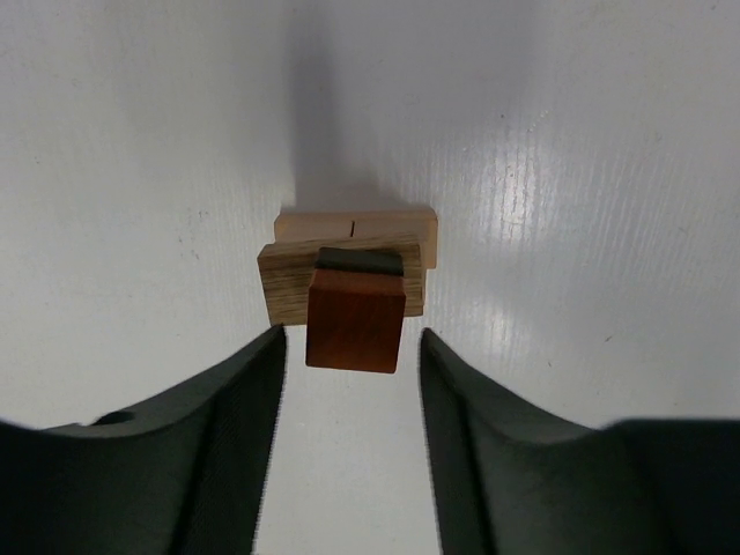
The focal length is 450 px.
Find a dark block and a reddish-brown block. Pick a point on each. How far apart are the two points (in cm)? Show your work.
Dark block: at (361, 261), depth ≈ 15.4 cm
Reddish-brown block: at (355, 320), depth ≈ 14.2 cm
Difference across the image ≈ 1.9 cm
Depth difference = 15.4 − 14.2 = 1.2 cm
Total distance = √(difference across the image² + depth difference²) = √(1.9² + 1.2²) = 2.2 cm
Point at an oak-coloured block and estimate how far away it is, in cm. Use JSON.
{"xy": [283, 289], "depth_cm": 16.9}
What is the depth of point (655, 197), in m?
0.21
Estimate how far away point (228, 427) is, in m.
0.09
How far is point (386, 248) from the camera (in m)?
0.16
